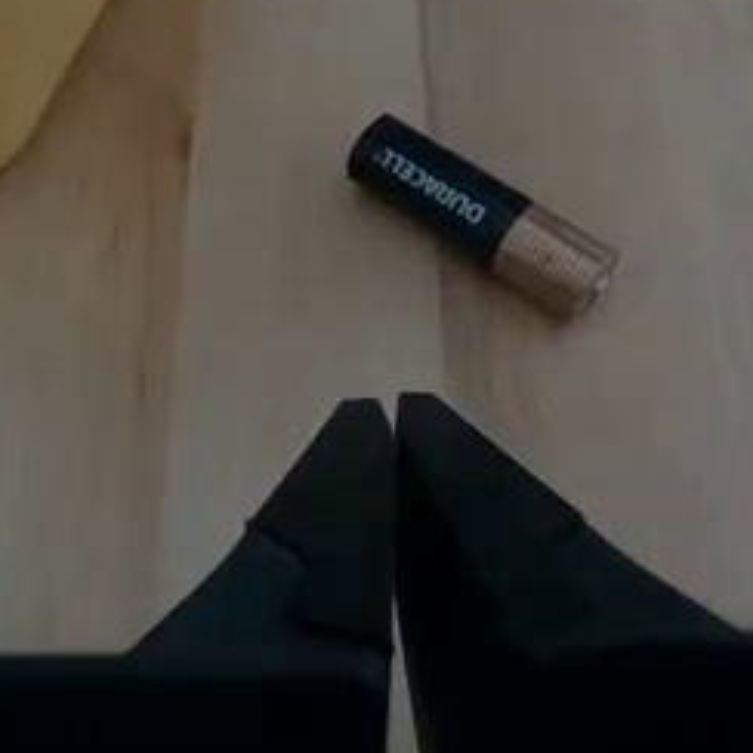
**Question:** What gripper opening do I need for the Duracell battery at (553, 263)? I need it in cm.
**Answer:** I'd say 1.4 cm.

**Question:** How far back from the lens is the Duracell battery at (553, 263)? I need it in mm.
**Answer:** Roughly 166 mm.

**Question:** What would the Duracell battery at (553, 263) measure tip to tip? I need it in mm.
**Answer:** 50 mm.

